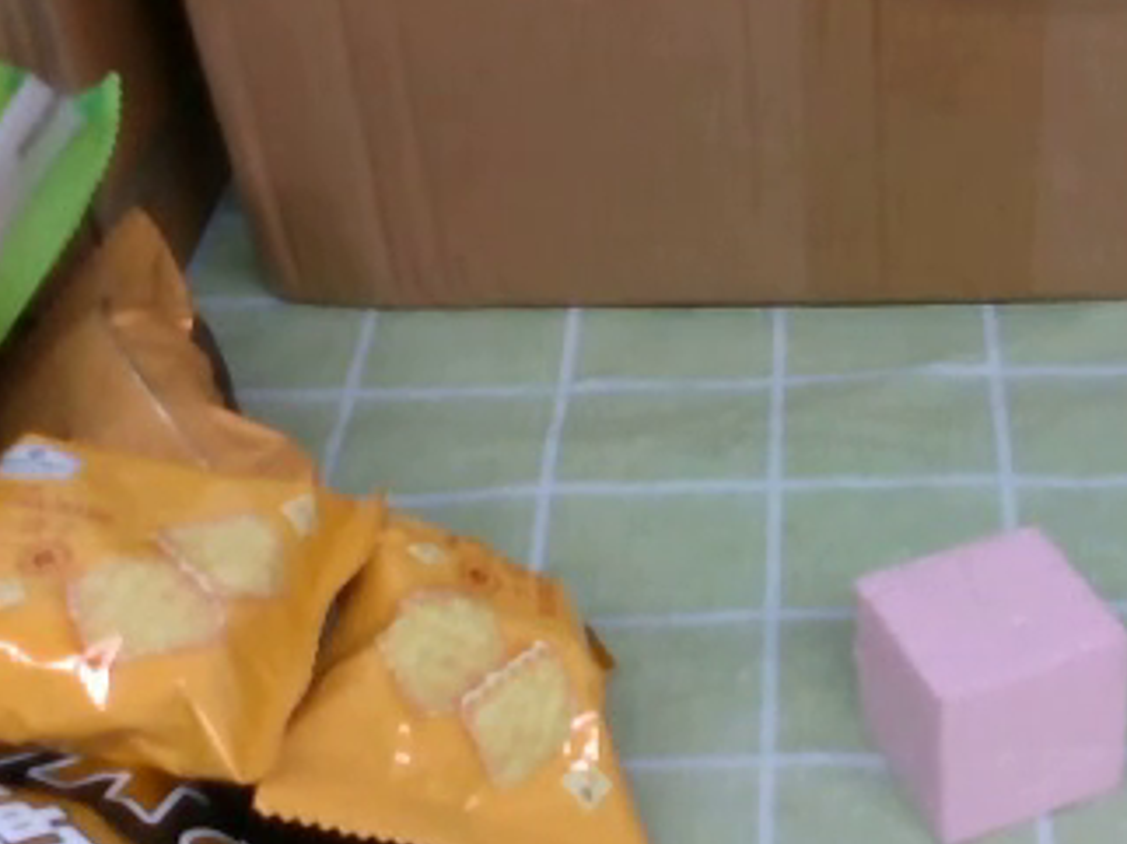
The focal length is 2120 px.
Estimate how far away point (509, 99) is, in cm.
46.0
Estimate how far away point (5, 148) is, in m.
0.39
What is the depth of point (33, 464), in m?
0.35
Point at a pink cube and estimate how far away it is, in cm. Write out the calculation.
Location: (992, 660)
Edges: (955, 550), (1042, 812)
Size in pixels = √((1042 − 955)² + (812 − 550)²) = 276 px
Real size ≈ 4.7 cm
Depth = focal length × real size / size in pixels = 2120 × 4.7 / 276 = 36.1 cm
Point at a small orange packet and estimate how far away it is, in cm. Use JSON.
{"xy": [449, 737], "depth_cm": 33.7}
